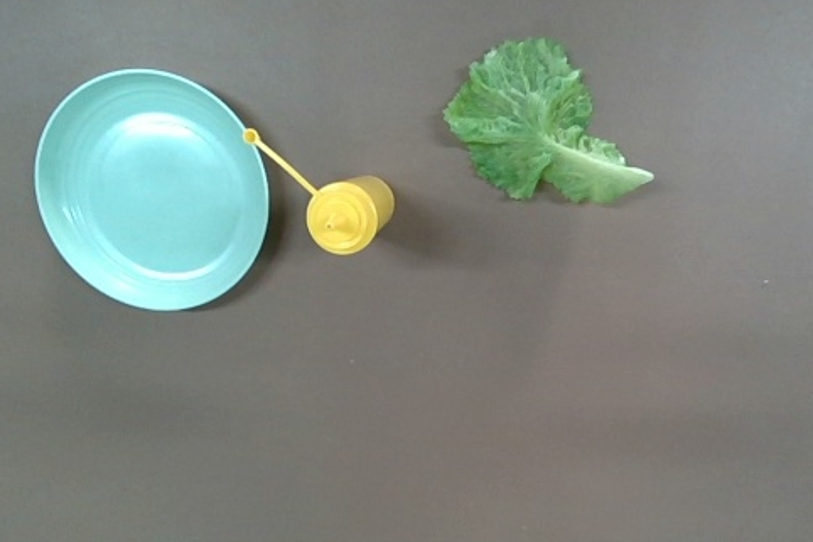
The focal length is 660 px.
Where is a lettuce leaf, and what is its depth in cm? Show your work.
Location: (520, 112)
Edge pixels: (484, 56), (583, 199)
Size in pixels = sqrt((583 - 484)^2 + (199 - 56)^2) = 174 px
Physical size: about 14.1 cm
Distance = focal length * physical size / size in pixels = 660 * 14.1 / 174 = 53.5 cm
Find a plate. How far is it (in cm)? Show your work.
Location: (149, 179)
Edge pixels: (151, 71), (151, 308)
Size in pixels = 308 - 71 = 237 px
Physical size: about 19.7 cm
Distance = focal length * physical size / size in pixels = 660 * 19.7 / 237 = 54.9 cm
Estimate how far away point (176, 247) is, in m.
0.575
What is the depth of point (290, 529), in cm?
65.3
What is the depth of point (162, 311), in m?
0.598
